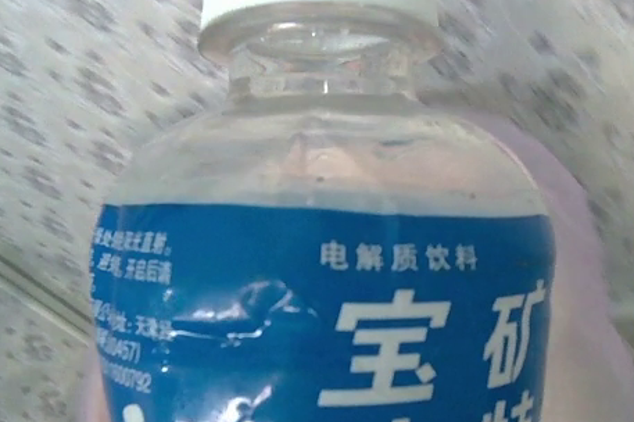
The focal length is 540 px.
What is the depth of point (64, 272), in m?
0.754
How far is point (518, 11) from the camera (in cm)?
33.3
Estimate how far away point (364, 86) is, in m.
0.080
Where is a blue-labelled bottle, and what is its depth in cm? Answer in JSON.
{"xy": [325, 257], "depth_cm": 5.5}
